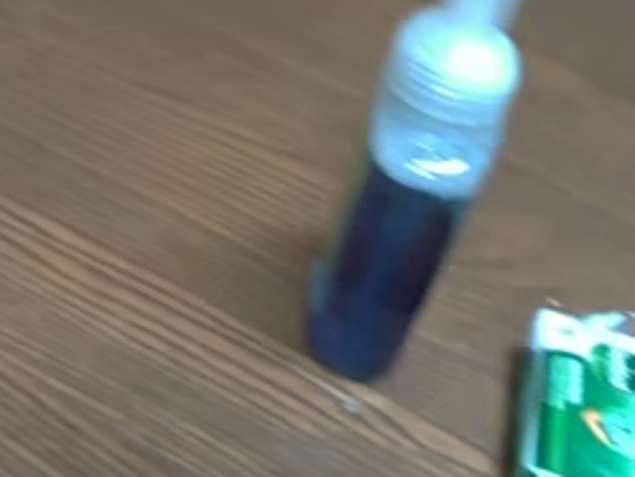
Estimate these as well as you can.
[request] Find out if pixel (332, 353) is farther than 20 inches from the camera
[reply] nope
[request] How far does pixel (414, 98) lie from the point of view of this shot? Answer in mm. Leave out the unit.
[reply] 263
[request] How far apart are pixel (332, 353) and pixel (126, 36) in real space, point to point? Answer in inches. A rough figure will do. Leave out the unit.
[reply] 10
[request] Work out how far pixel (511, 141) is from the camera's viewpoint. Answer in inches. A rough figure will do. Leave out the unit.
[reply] 20
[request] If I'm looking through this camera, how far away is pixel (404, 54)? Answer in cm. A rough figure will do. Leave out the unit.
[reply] 27
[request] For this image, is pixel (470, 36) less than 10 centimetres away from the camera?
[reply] nope
